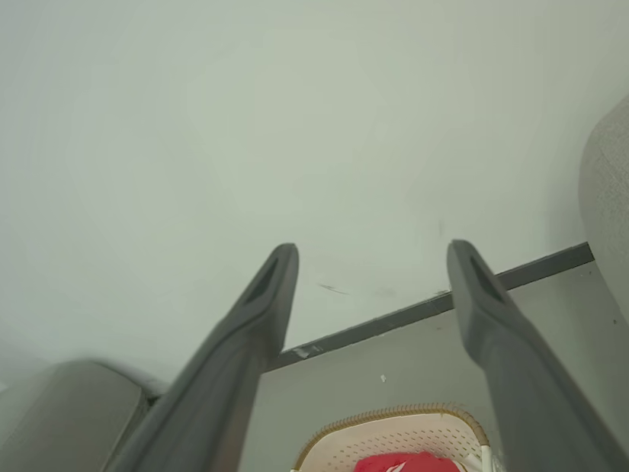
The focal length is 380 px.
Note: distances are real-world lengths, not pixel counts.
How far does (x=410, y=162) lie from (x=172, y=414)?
1.685 feet

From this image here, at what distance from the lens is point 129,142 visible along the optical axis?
608 mm

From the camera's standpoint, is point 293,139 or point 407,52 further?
point 293,139

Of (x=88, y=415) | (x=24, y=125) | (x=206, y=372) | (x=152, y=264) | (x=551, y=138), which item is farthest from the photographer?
(x=88, y=415)

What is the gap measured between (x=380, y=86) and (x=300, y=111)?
11.2 cm

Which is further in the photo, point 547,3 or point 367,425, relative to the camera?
point 367,425

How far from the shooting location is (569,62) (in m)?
0.408

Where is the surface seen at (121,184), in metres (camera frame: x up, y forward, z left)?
(0.087, 0.671, 0.324)

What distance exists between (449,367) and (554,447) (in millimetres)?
649

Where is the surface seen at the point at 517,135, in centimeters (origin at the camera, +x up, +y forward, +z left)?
(13.4, 47.6, -26.9)

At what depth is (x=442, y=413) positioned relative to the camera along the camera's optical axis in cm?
43.1

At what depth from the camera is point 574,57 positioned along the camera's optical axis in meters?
0.403

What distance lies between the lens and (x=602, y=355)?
48.1 centimetres

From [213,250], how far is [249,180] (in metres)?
0.190

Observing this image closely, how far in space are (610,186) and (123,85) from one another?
1.954ft

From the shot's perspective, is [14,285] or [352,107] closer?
[352,107]

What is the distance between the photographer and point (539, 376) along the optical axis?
0.208 feet

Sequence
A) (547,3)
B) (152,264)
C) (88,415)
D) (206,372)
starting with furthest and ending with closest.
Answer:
(88,415), (152,264), (547,3), (206,372)

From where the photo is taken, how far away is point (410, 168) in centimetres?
54.1

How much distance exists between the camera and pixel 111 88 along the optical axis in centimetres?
55.0

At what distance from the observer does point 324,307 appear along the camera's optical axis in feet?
2.581

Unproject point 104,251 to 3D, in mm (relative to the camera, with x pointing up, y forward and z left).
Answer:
(-31, 791, 416)
